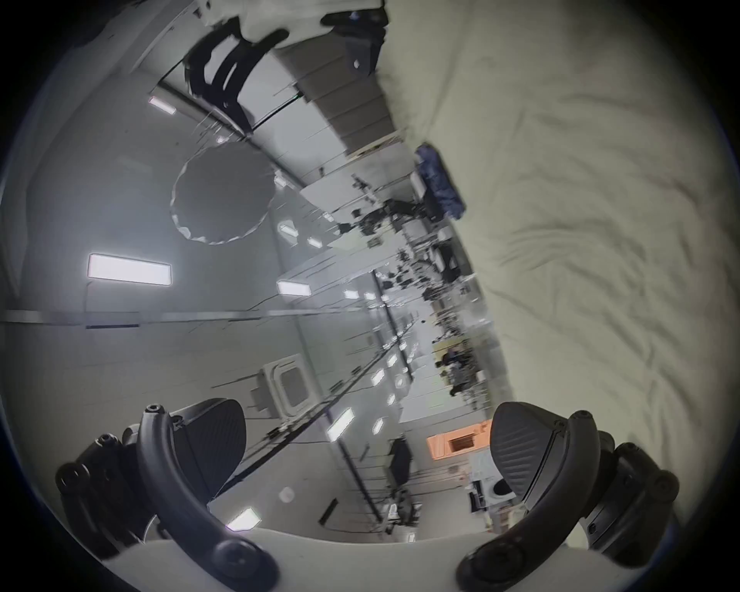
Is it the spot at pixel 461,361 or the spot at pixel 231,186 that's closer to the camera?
Between the spot at pixel 461,361 and the spot at pixel 231,186, the lens is nearest to the spot at pixel 231,186.

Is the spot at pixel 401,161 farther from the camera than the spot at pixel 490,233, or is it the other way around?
Comparing how far the spot at pixel 401,161 and the spot at pixel 490,233 are from the camera, the farther is the spot at pixel 401,161.

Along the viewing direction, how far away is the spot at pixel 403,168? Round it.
The depth of the spot at pixel 403,168 is 3.1 m.

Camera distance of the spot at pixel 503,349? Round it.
The camera is separated from the spot at pixel 503,349 by 0.9 m.

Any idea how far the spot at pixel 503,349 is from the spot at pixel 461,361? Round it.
A straight line from the spot at pixel 503,349 to the spot at pixel 461,361 would be 6.3 m long.

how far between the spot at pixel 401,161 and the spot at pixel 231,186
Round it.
distance from the spot at pixel 401,161 to the spot at pixel 231,186 is roughly 2.6 m

